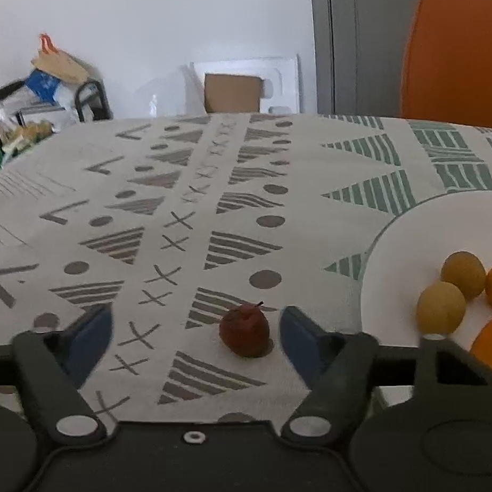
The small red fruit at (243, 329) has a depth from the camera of 186 mm.
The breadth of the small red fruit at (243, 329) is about 25 mm.
